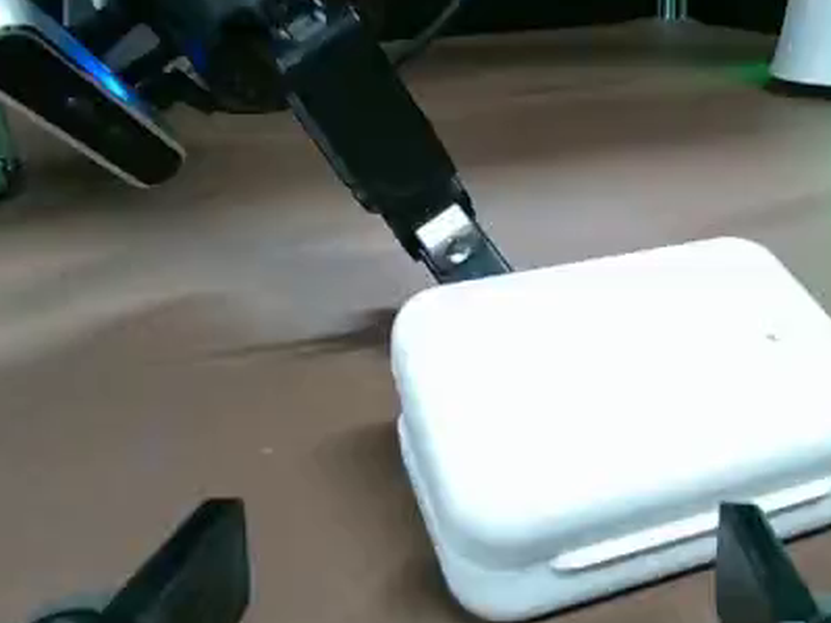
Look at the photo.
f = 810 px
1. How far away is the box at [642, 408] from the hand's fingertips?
The gap between the jaw tips and the box at [642, 408] is about 4.1 cm.
